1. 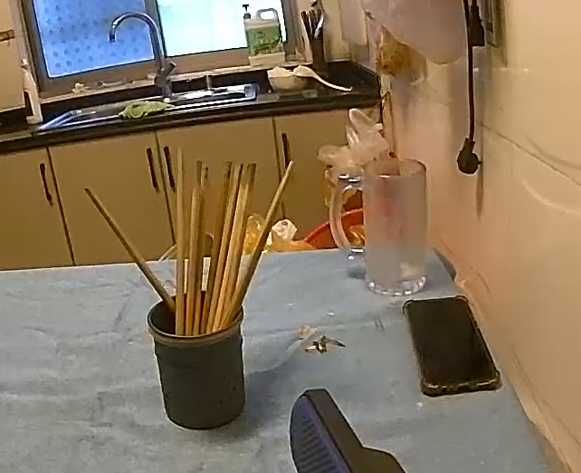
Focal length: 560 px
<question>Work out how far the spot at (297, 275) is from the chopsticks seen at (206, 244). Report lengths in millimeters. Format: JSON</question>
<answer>{"answer_mm": 248}</answer>
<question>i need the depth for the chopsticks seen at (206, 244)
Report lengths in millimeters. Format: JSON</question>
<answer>{"answer_mm": 512}</answer>
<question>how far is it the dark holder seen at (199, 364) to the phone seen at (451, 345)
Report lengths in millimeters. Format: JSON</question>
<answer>{"answer_mm": 267}</answer>
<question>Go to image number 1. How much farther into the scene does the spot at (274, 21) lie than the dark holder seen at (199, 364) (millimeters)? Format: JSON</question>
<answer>{"answer_mm": 1665}</answer>
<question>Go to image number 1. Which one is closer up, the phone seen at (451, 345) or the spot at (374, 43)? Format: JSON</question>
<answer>{"answer": "phone seen at (451, 345)"}</answer>
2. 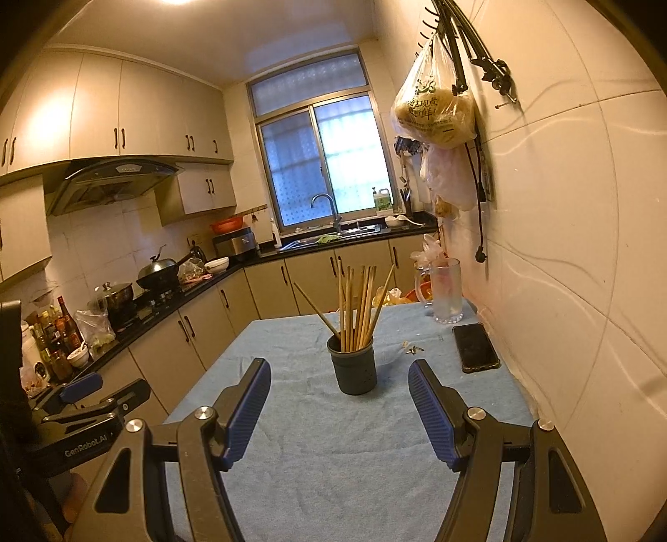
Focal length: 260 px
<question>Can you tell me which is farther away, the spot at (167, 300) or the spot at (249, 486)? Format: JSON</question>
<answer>{"answer": "spot at (167, 300)"}</answer>
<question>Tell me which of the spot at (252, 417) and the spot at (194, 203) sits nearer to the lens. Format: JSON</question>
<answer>{"answer": "spot at (252, 417)"}</answer>
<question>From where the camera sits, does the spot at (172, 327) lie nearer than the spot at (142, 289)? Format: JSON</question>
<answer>{"answer": true}</answer>
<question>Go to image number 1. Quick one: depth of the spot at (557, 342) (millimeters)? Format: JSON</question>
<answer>{"answer_mm": 619}</answer>
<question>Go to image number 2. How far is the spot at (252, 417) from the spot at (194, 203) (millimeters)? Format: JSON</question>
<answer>{"answer_mm": 2021}</answer>
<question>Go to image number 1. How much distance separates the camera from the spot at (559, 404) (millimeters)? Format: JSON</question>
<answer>{"answer_mm": 605}</answer>
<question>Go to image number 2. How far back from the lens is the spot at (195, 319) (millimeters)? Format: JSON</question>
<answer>{"answer_mm": 1303}</answer>
